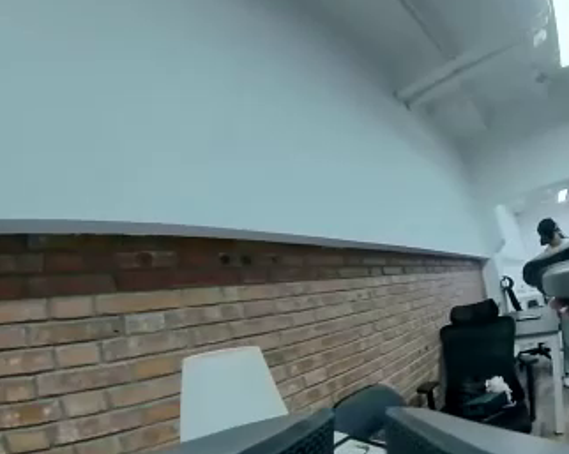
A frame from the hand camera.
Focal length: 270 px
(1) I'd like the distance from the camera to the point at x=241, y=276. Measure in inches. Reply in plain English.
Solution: The estimated depth of the point at x=241, y=276 from the camera is 34.9 inches.
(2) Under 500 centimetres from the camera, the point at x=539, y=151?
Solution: Yes.
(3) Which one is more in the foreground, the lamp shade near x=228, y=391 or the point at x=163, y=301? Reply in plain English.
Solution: Of the lamp shade near x=228, y=391 and the point at x=163, y=301, the camera is closer to the lamp shade near x=228, y=391.
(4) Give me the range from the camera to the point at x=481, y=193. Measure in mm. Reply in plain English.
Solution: Relative to the camera, the point at x=481, y=193 sits at a depth of 2872 millimetres.
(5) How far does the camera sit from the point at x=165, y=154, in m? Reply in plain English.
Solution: The point at x=165, y=154 appears at a camera distance of 0.718 metres.
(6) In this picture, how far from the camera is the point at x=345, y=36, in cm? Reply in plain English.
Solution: Along the camera's viewing axis, the point at x=345, y=36 is 184.3 centimetres out.
